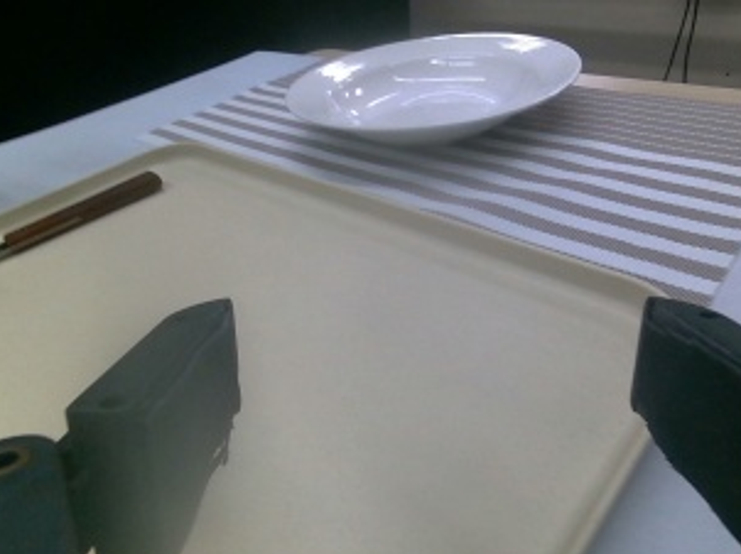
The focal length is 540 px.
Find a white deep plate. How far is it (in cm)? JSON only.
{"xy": [423, 91], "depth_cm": 44.5}
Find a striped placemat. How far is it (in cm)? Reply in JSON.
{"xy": [619, 177], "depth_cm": 30.2}
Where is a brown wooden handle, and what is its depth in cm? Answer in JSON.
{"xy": [143, 185], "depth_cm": 35.5}
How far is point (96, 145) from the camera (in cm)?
46.0
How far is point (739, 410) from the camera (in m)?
0.071
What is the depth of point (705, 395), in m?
0.077
